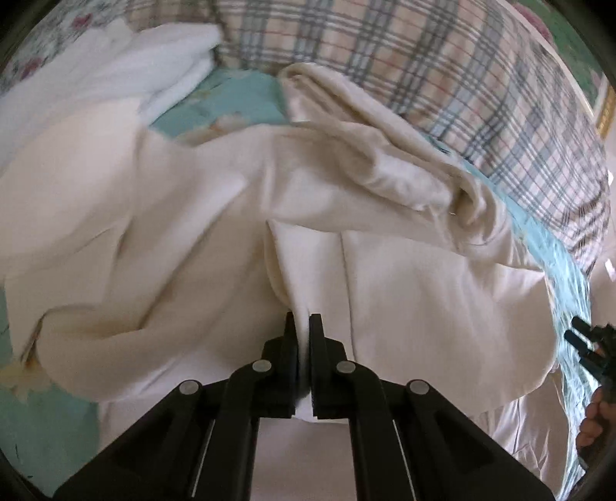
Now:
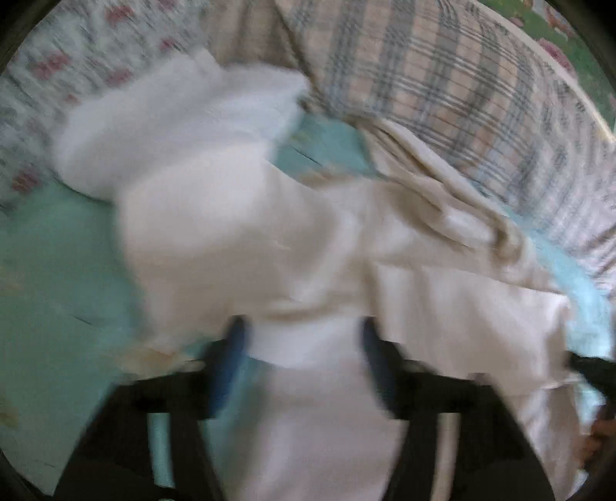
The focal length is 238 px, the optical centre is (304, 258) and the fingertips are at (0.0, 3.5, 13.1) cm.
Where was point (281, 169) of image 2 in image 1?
[157, 129]
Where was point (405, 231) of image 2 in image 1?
[322, 188]
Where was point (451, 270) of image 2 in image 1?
[389, 239]
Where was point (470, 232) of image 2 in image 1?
[419, 192]
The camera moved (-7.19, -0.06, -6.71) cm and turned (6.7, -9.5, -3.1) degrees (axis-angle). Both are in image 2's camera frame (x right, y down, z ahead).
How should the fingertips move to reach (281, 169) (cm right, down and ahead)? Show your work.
In image 1: (157, 129)
Lens distortion: too large to triangulate
Depth ≈ 29.6 cm
Right of the camera ≈ -3.0 cm
Down from the camera ≈ -11.7 cm
Offset = (right, down, depth) − fingertips = (-3.0, -11.7, 29.6) − (0.0, 3.5, 13.1) = (-3.0, -15.2, 16.5) cm
Between the fingers? no
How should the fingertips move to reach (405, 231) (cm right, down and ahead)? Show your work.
In image 1: (322, 188)
Lens distortion: too large to triangulate
Depth ≈ 26.3 cm
Right of the camera ≈ 12.0 cm
Down from the camera ≈ -3.3 cm
Offset = (right, down, depth) − fingertips = (12.0, -3.3, 26.3) − (0.0, 3.5, 13.1) = (12.0, -6.8, 13.2) cm
Between the fingers? no
